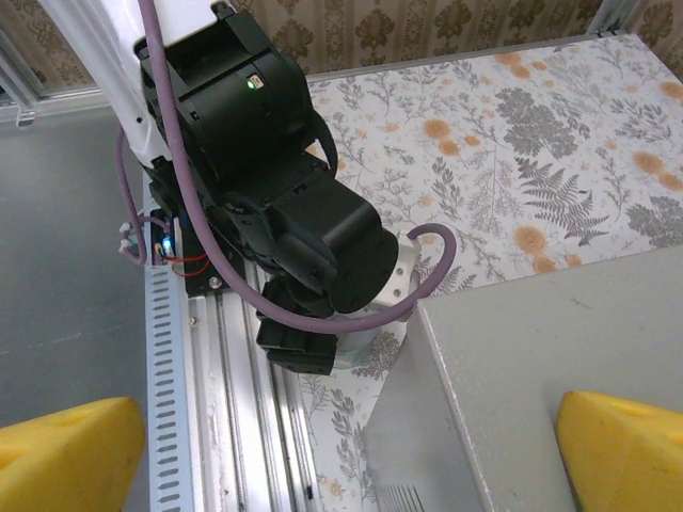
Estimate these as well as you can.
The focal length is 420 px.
how far is it the surface at column 591, row 85 to the surface at column 530, row 323
I need it in centimetres.
~73.0 centimetres
Is it the case that the surface at column 530, row 323 lies farther from the camera than the surface at column 209, row 305?
No
I'd like to know how much farther the surface at column 335, row 32 is than the surface at column 623, row 162 from where the camera is. I need it in centimetres.
~10.3 centimetres
Depth to the surface at column 419, row 146, please. I need it in centimetres.
~60.4 centimetres
